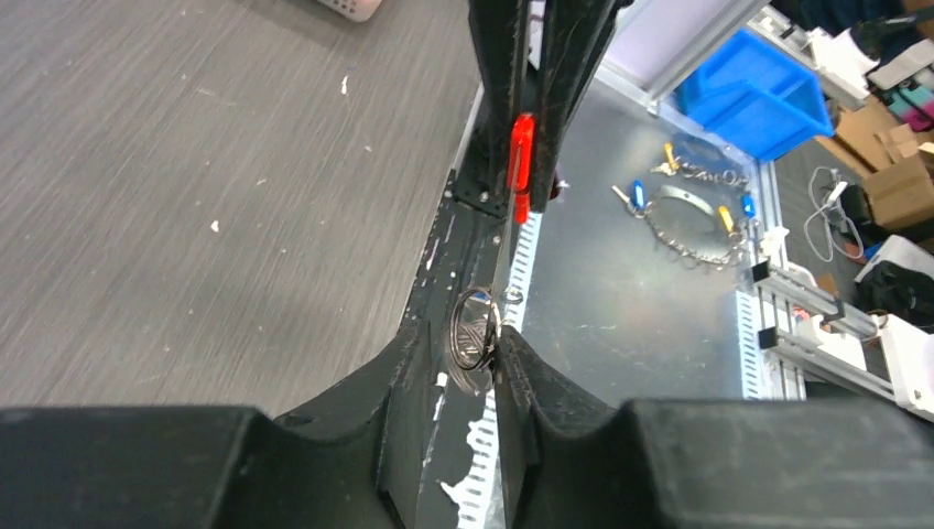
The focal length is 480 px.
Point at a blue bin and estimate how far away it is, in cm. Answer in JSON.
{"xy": [750, 94], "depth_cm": 76.5}
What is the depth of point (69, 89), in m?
0.42
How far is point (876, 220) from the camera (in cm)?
261.0
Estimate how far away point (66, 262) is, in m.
0.37
